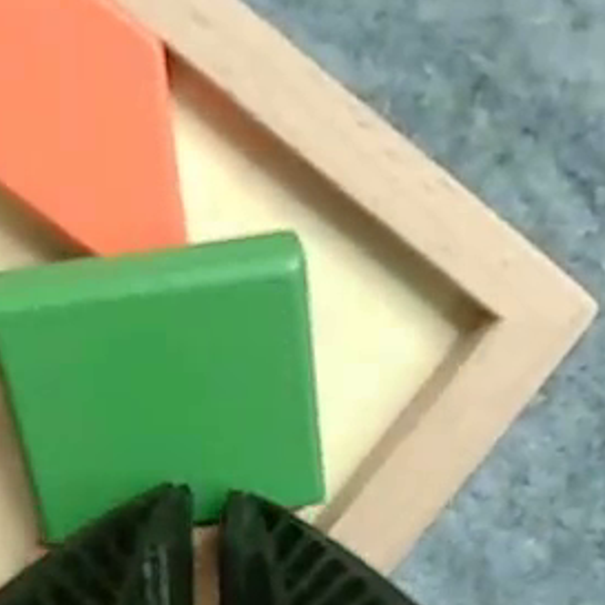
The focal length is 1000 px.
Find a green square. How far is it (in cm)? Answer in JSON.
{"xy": [156, 366], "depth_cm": 11.2}
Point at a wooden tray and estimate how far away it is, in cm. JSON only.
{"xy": [442, 315], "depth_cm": 13.1}
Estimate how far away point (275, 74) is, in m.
0.120
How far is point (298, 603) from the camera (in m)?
0.103
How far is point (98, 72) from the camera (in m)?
0.117
